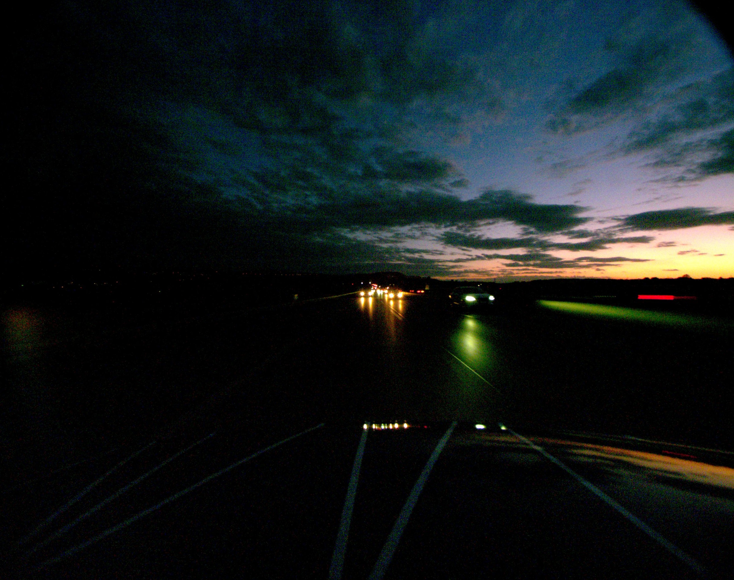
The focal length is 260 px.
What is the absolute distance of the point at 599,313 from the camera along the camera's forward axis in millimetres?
10727

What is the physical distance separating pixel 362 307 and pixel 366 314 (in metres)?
6.66

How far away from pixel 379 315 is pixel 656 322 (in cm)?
1204

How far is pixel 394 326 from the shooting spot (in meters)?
11.5

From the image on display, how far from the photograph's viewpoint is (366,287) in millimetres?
60474

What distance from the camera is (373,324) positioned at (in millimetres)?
12248

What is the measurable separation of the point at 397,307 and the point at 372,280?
142ft

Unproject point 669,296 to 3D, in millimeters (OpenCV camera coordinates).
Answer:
(22835, 276, 19565)

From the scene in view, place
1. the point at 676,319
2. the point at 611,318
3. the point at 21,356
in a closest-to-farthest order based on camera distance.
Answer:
the point at 21,356
the point at 676,319
the point at 611,318

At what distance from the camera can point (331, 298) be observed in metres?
41.3

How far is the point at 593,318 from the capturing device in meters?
10.9

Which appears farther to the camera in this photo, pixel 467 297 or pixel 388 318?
pixel 467 297

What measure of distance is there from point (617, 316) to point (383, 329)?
29.6 feet

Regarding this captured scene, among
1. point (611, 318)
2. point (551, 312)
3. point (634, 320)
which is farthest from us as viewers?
point (551, 312)

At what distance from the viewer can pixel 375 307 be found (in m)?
23.5

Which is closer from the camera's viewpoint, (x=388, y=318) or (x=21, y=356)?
(x=21, y=356)

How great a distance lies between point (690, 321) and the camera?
25.2 feet

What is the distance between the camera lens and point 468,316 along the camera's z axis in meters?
14.5

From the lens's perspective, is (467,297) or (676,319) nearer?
(676,319)

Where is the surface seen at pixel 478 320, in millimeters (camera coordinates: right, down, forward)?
(5385, 1361, 12630)

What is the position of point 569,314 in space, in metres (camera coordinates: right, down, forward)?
(9.54, 1.04, 12.21)

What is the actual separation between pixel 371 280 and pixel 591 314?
174ft

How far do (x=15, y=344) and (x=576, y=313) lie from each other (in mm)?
18700
